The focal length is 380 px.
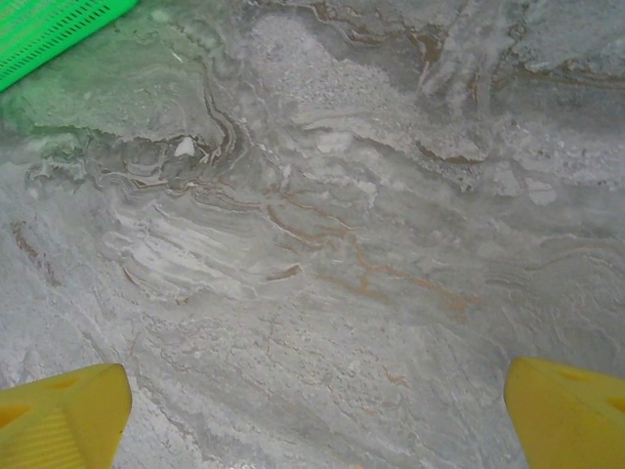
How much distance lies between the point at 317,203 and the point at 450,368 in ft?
0.399

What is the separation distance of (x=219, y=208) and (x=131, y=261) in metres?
0.088

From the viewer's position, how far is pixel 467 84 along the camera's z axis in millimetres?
224

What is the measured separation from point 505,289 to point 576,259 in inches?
1.34

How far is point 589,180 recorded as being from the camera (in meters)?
0.183

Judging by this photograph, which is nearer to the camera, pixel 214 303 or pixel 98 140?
pixel 214 303

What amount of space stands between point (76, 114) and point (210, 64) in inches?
6.94

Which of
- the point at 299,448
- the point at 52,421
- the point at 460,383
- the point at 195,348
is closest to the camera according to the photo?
the point at 52,421

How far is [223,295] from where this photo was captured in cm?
25.3

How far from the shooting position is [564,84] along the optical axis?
0.201 m

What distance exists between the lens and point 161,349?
0.261 metres

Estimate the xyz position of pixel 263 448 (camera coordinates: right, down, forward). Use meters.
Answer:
(-0.028, 0.119, 0.211)

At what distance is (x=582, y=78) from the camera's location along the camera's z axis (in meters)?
0.198

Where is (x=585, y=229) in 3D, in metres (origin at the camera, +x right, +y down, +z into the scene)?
(0.128, -0.003, 0.178)

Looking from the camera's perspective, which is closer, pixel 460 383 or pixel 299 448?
pixel 460 383

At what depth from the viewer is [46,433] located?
6.7 centimetres

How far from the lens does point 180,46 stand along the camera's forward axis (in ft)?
1.174

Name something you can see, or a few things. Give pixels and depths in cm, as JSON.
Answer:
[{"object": "table", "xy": [322, 245], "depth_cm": 23.3}]
